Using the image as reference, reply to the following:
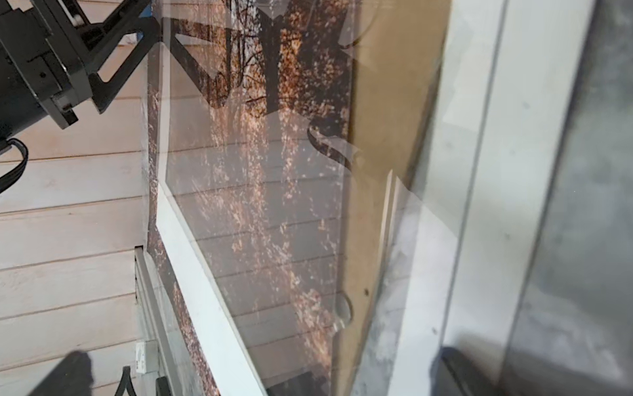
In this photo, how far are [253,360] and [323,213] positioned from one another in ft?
0.331

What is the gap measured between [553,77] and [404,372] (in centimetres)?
7.5

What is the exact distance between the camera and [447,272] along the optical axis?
0.334 ft

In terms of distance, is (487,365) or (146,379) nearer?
(487,365)

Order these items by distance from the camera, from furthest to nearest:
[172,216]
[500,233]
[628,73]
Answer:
[172,216], [500,233], [628,73]

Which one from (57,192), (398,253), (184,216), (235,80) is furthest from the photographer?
(57,192)

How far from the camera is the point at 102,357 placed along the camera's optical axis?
674 mm

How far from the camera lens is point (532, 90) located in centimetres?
7.7

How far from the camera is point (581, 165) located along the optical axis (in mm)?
73

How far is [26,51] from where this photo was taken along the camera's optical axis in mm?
200

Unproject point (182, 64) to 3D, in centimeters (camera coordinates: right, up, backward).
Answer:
(-9.0, 8.2, -27.3)

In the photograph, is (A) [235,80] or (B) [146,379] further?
(B) [146,379]

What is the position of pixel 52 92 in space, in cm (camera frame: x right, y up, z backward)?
(-13.7, 5.0, -20.7)

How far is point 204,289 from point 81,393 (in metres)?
0.189

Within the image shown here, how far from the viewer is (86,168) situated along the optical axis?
0.554 m

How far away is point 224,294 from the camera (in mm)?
241

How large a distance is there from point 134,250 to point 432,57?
0.624 metres

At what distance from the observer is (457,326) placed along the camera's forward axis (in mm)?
102

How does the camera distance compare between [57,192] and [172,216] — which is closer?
[172,216]

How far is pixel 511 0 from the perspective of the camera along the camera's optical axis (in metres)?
0.077

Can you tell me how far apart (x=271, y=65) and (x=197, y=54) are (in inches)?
4.05

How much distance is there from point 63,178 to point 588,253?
602 mm

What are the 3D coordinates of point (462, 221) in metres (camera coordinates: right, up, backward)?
(0.029, -0.004, -0.095)
